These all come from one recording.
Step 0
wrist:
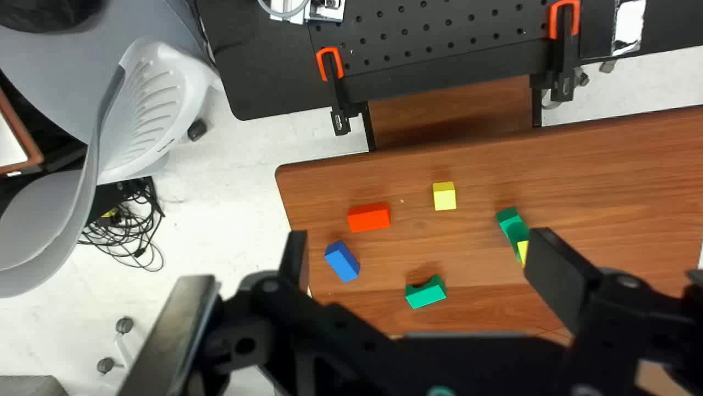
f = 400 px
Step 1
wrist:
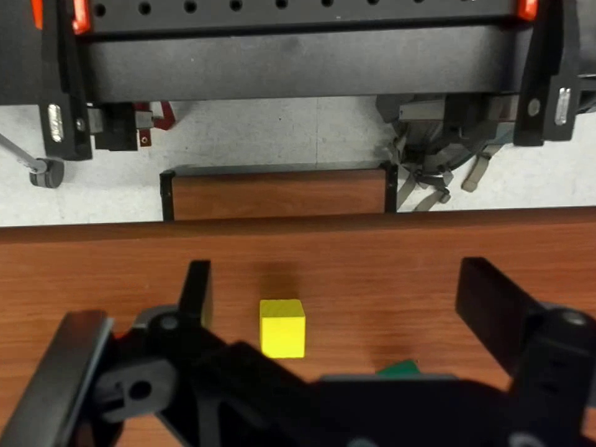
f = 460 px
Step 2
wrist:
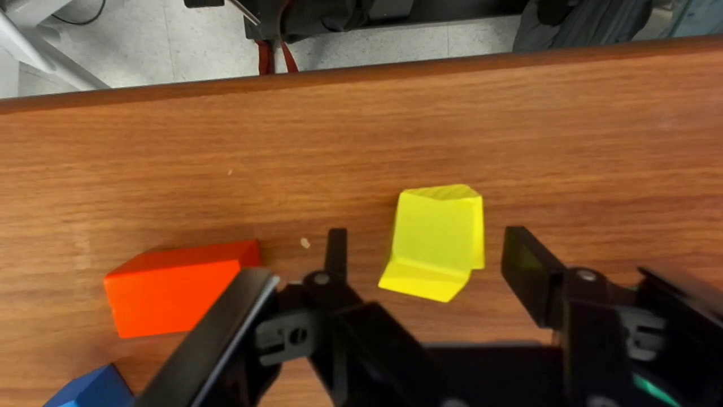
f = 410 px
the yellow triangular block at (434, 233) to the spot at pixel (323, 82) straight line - 0.084 m
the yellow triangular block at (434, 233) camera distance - 0.167 m
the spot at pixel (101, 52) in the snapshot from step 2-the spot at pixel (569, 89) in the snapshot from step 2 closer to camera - The spot at pixel (569, 89) in the snapshot from step 2
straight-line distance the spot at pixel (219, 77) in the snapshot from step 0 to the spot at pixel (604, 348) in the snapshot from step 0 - 0.626 m
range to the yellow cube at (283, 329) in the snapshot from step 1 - 0.304 m
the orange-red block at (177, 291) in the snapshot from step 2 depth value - 0.176 m
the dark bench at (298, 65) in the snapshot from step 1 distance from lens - 0.277 m
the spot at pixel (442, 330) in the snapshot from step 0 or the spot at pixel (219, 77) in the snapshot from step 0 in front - The spot at pixel (219, 77) in the snapshot from step 0
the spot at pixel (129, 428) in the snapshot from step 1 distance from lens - 0.345 m
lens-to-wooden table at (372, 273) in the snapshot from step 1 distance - 0.334 m
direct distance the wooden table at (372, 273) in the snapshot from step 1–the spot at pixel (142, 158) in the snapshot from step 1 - 0.877 m
